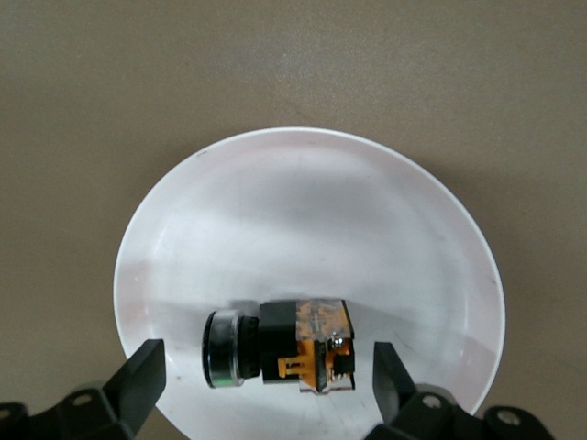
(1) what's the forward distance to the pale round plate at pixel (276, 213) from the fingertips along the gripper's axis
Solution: Approximately 1.7 cm
